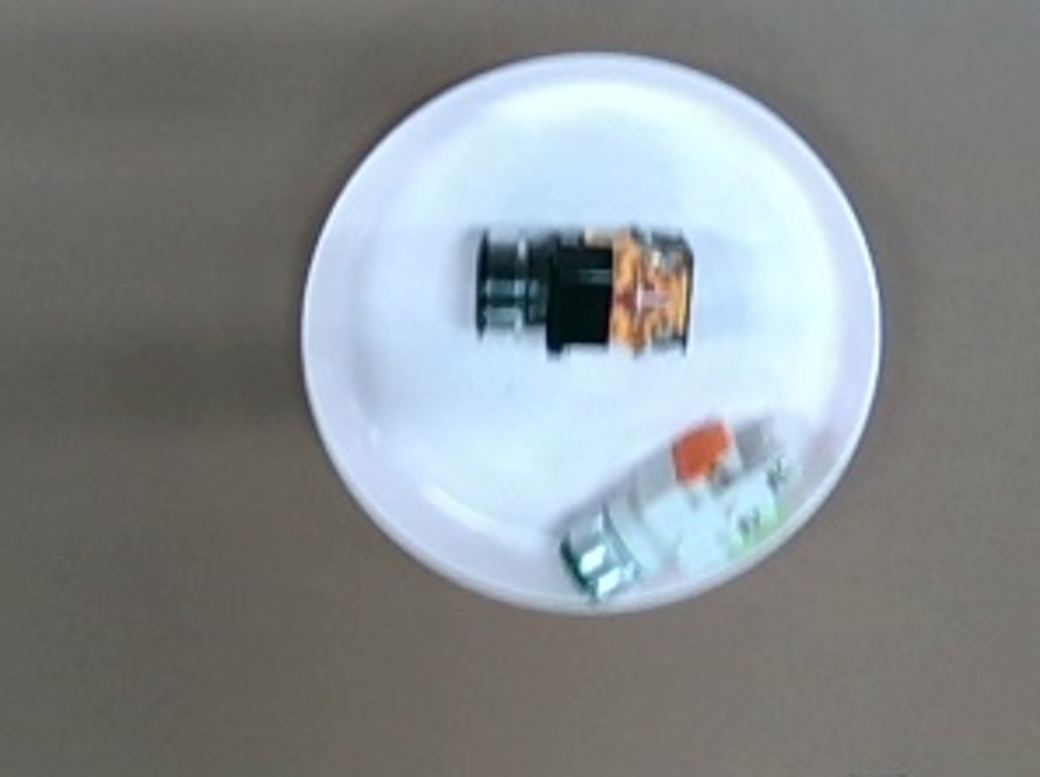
> Set the gripper width for the plate: how wide is it, in mm? A rough figure will do. Leave out the unit.
184
> What's the range from the camera to the plate, in mm? A rough figure will do. Leave out the unit.
454
